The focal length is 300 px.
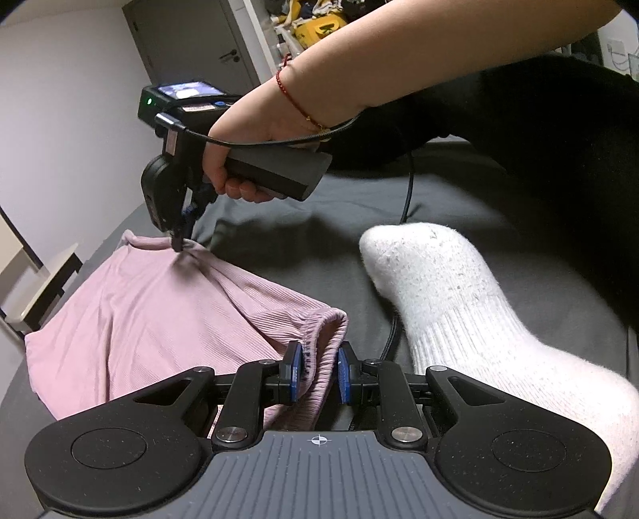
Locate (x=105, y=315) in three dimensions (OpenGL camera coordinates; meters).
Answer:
(-0.247, -0.039, -0.291)

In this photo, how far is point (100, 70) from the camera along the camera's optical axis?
4.333 feet

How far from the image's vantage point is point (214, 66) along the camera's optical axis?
179.5 centimetres

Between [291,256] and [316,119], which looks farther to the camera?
[291,256]

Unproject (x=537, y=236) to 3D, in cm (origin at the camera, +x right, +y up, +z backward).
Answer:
(18.4, 3.9, -20.7)

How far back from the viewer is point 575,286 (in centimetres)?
16.2

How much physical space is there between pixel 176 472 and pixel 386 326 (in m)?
0.17

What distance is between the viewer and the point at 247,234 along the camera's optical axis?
1.100 ft

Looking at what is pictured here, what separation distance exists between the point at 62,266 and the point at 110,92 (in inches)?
58.80

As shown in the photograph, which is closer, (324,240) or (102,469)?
(102,469)

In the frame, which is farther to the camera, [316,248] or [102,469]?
[316,248]

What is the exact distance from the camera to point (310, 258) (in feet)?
0.90

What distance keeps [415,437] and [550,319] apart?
6.21 inches

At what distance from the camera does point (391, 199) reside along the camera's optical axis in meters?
0.31

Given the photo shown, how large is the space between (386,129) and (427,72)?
159mm

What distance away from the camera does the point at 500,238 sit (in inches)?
8.63

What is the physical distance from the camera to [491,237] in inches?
8.80
